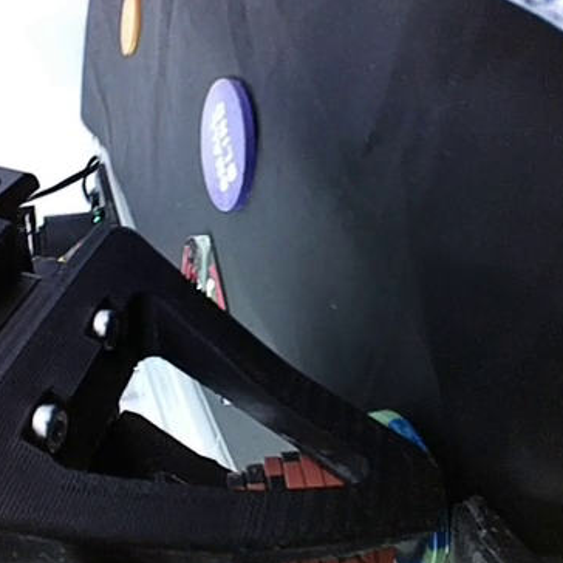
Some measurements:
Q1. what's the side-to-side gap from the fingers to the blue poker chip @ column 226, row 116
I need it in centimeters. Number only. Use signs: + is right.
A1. -3.2

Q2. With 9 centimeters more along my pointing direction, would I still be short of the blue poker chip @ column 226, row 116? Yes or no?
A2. yes

